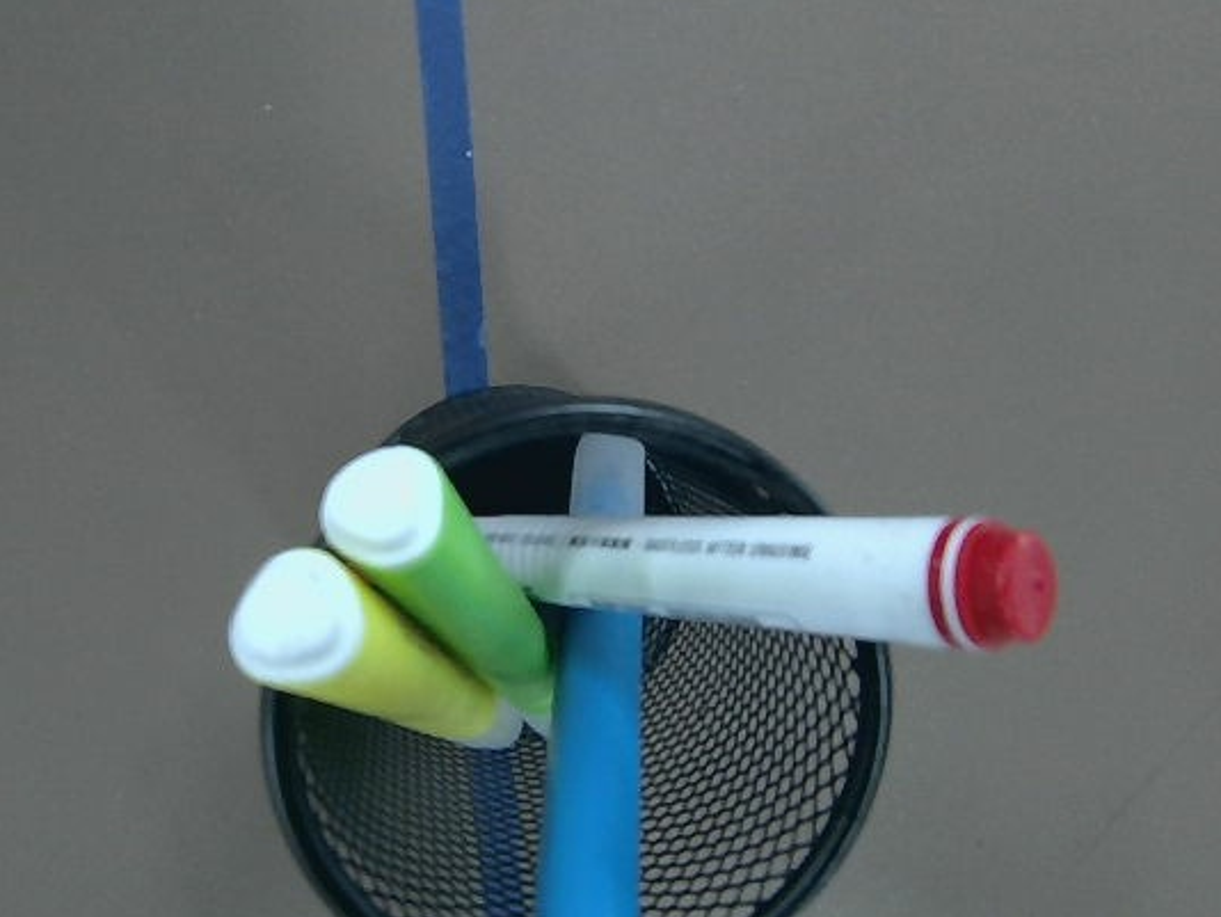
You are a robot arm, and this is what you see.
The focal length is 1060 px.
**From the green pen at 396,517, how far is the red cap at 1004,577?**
68 mm

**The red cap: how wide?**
14 mm

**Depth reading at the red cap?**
115 mm

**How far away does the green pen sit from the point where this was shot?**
123 mm

